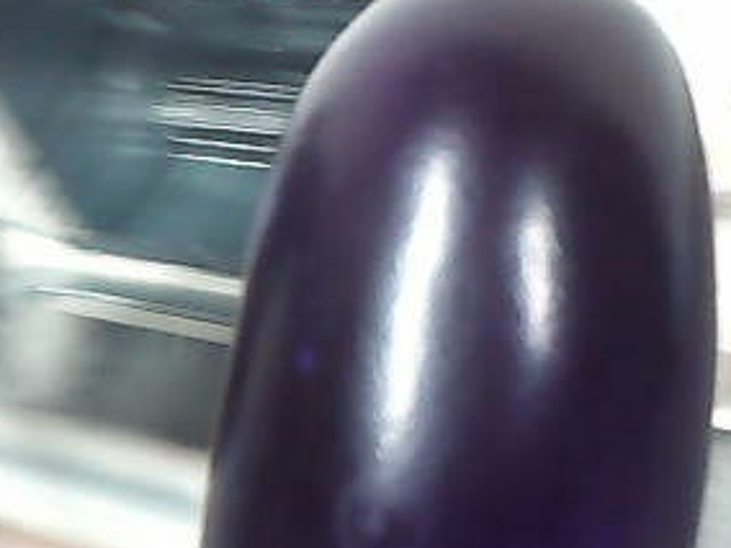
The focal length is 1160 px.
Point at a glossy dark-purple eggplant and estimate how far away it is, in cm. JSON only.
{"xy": [459, 482], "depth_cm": 8.7}
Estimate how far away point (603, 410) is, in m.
0.088
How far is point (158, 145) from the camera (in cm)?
54.8
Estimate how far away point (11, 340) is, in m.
0.554
